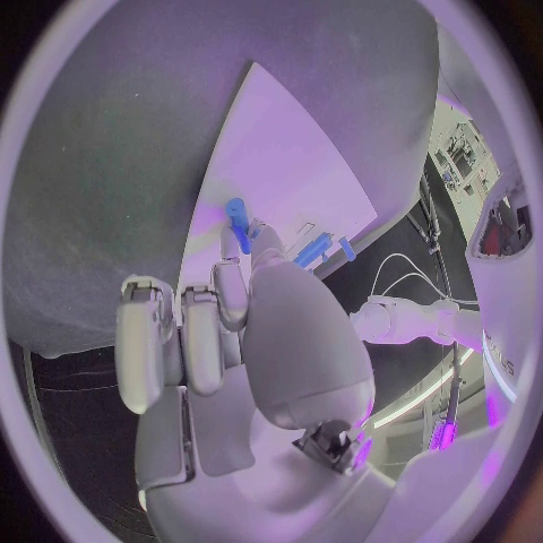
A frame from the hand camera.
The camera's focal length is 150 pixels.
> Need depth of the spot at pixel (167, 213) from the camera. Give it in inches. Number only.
3.6
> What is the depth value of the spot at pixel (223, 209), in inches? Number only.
4.4
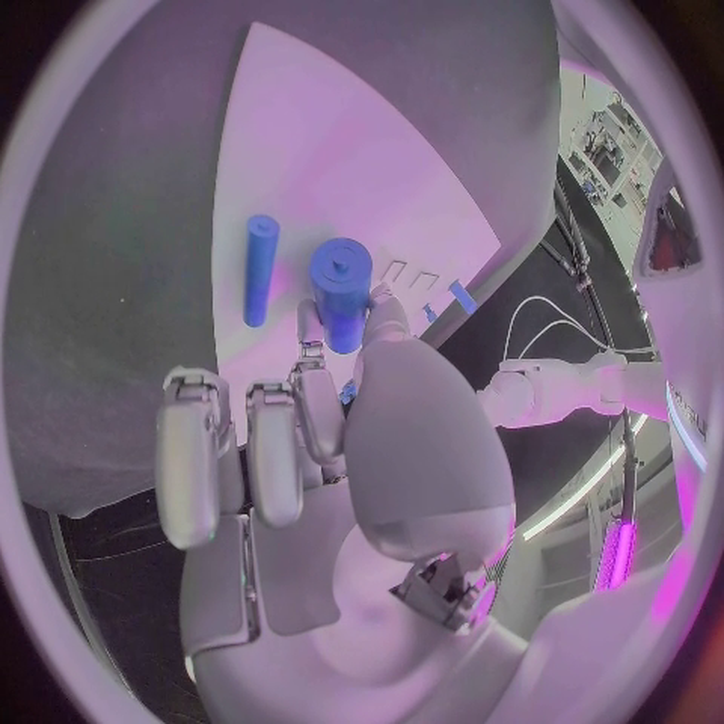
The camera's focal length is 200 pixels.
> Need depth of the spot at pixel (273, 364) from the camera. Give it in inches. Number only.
6.9
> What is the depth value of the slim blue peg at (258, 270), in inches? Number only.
3.2
